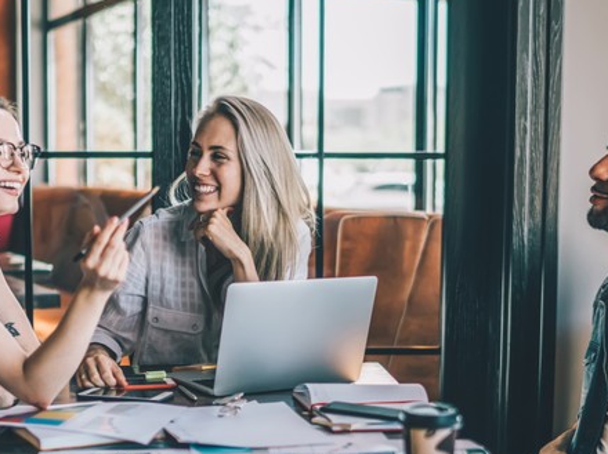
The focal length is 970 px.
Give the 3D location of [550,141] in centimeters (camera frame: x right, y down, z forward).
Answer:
(62, -22, 245)

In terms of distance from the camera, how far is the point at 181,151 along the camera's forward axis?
2.58 m

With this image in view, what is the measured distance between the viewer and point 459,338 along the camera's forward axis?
262 cm

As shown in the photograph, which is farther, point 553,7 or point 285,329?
point 553,7

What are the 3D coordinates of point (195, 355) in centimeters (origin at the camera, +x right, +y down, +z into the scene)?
(-26, 31, 231)

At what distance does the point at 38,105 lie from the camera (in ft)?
26.3

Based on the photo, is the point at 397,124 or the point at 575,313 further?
the point at 397,124

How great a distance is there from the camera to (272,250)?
7.94 feet

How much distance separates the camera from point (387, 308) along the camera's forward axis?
309cm

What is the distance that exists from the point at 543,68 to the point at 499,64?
0.13 metres

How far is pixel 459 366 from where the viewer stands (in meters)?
2.63

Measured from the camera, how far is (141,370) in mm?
2042

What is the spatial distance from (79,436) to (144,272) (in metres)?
0.90

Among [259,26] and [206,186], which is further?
[259,26]

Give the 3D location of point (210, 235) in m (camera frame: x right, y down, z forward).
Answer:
(-0.22, 0.02, 2.28)

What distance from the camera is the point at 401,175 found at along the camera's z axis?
3205 mm

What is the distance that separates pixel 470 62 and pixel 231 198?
2.42ft

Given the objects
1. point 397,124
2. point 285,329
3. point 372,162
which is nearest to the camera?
point 285,329

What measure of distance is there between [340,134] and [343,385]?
18.5 ft

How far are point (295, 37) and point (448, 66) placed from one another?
44 cm

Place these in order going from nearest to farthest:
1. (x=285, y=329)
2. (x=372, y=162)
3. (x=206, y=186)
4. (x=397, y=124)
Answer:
(x=285, y=329), (x=206, y=186), (x=372, y=162), (x=397, y=124)

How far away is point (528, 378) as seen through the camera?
8.23 ft

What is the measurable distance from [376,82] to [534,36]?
3513 millimetres
